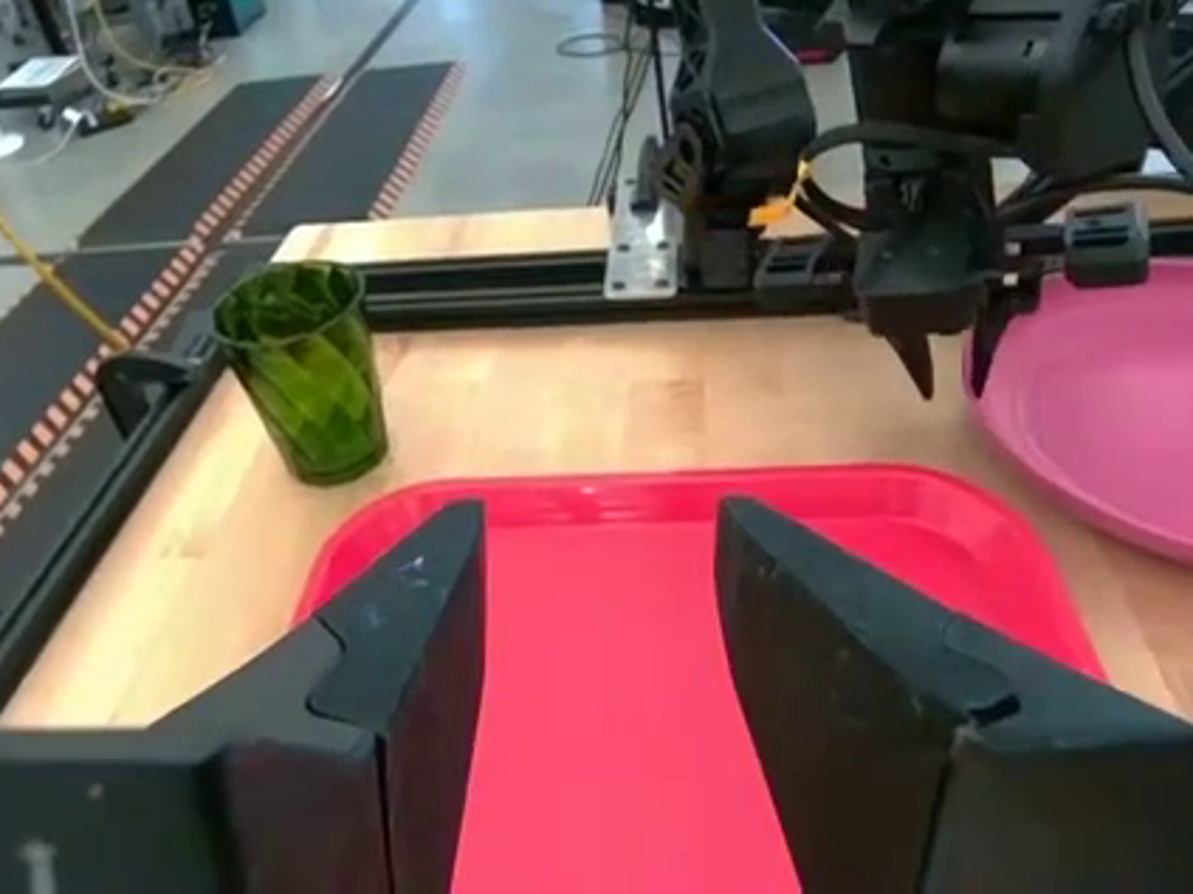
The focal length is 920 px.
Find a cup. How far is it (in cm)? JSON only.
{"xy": [294, 334], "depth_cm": 54.3}
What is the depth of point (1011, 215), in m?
0.426
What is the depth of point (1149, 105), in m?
0.332
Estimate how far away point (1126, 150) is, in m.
0.351
